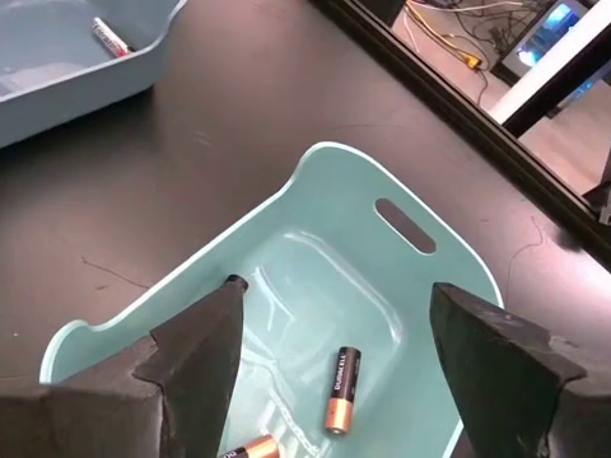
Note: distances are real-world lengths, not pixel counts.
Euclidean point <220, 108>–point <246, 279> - 16 centimeters
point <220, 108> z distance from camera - 36 centimeters
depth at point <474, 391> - 9 centimeters
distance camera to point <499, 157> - 48 centimeters
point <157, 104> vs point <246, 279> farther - point <157, 104>
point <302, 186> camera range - 28 centimeters
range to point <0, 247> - 25 centimeters
